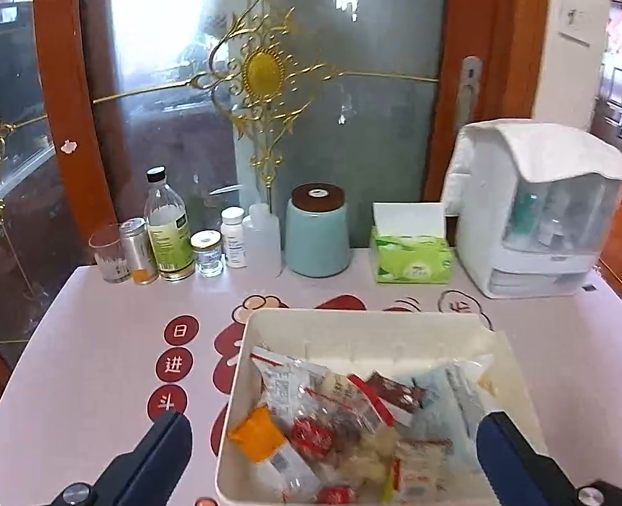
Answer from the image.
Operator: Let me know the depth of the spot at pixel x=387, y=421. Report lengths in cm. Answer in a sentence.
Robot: The spot at pixel x=387, y=421 is at a depth of 35.3 cm.
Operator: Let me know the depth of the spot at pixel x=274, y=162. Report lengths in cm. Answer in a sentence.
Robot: The spot at pixel x=274, y=162 is at a depth of 66.1 cm.
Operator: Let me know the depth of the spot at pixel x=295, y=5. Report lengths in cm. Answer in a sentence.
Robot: The spot at pixel x=295, y=5 is at a depth of 51.2 cm.
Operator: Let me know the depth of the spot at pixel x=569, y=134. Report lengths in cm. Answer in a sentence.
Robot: The spot at pixel x=569, y=134 is at a depth of 46.7 cm.
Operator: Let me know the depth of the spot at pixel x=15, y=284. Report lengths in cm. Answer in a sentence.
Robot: The spot at pixel x=15, y=284 is at a depth of 79.8 cm.
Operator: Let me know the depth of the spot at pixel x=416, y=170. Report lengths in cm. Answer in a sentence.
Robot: The spot at pixel x=416, y=170 is at a depth of 69.1 cm.
